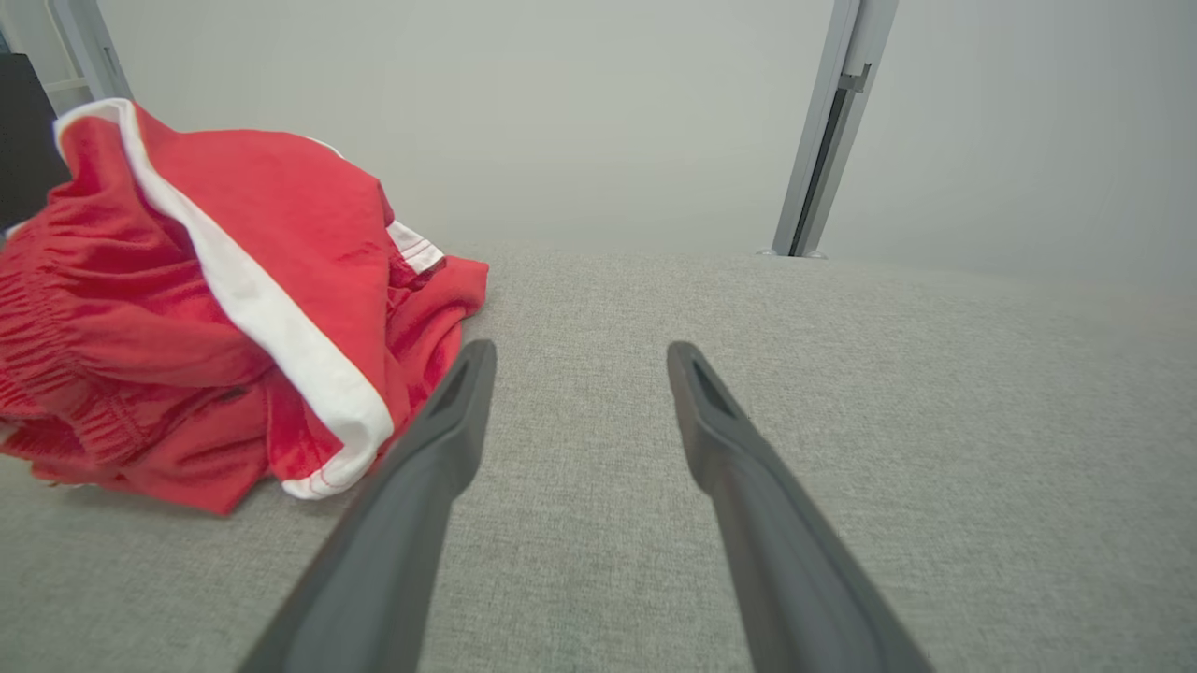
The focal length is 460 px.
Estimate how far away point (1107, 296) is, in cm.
36.0
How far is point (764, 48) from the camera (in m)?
0.58
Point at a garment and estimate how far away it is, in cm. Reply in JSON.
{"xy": [230, 307], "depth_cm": 16.4}
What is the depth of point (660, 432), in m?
0.23
